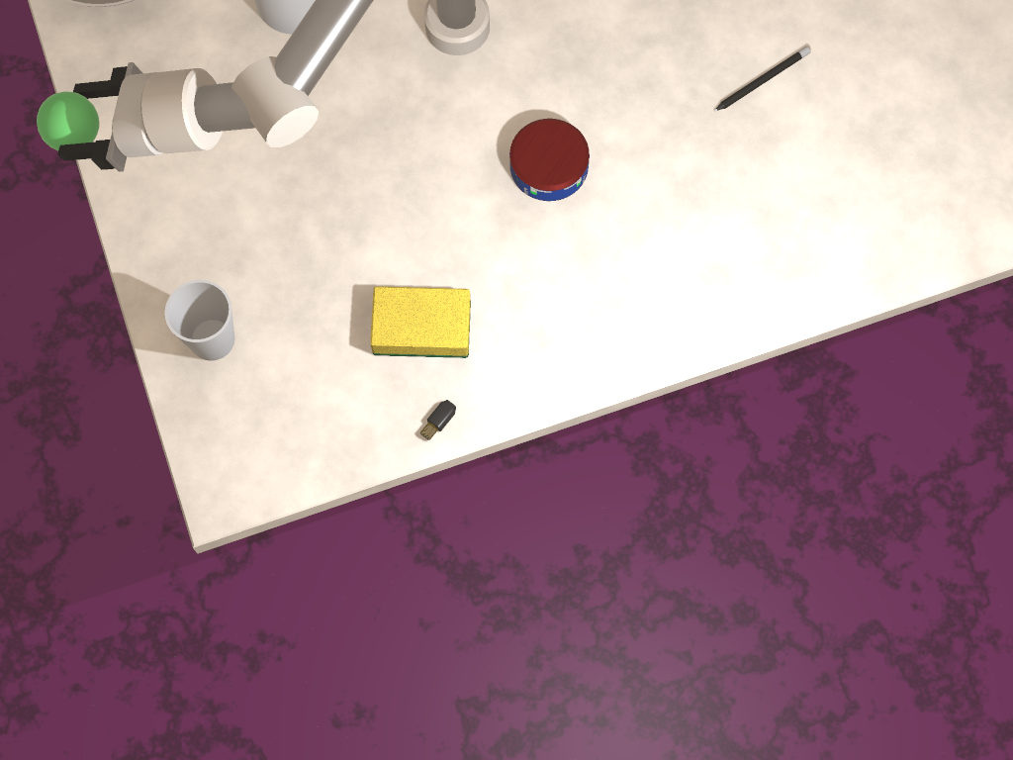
| est. distance the sponge near (420,322) to the cup near (202,319) | 0.8 feet |
| closer: the point at (37,374) or the point at (468,298) | The point at (468,298) |
| depth reading for the cup near (202,319) | 6.0 feet |
| camera range to the plug near (438,419) | 5.9 feet |
| distance from the pen near (764,78) to the plug near (438,419) | 1.7 feet |
| true distance the point at (298,8) to the point at (468,298) | 1.2 feet |
